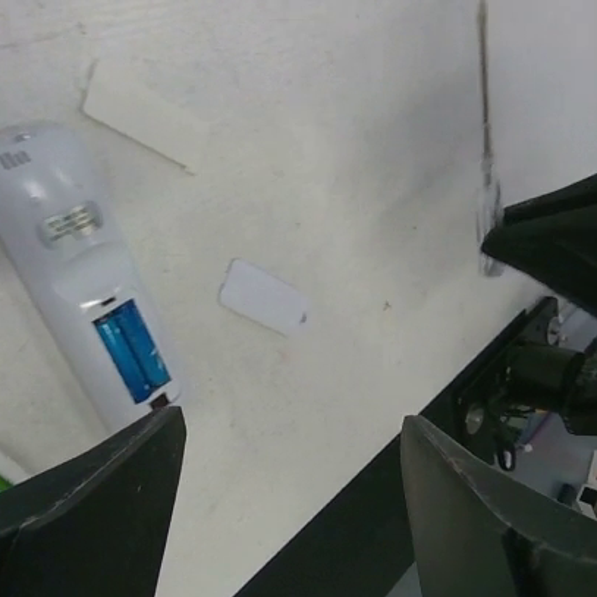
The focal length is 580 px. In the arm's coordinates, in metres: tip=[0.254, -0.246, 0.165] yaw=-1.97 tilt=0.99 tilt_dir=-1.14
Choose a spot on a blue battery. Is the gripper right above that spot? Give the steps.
Blue battery: at (122, 329)
Spot straight below the gripper: (68, 345)
Error right in the image ≈ 0.021 m
Error up in the image ≈ 0.006 m
Image right, in the arm's axes = (cos(yaw), sin(yaw)) = (cos(-1.97), sin(-1.97)) = (-0.389, -0.921)
Image up, in the arm's axes = (-sin(yaw), cos(yaw)) = (0.921, -0.389)
Move = error right × image right + error up × image up = 0.021 × (-0.389, -0.921) + 0.006 × (0.921, -0.389) = (-0.003, -0.022) m
New position = tip + move = (0.254, -0.246) + (-0.003, -0.022) = (0.251, -0.268) m
Length of the move = √((-0.003)² + (-0.022)²) = 0.022 m
Lined up (within 0.02 m)? 0.022 ≥ 0.02, so no
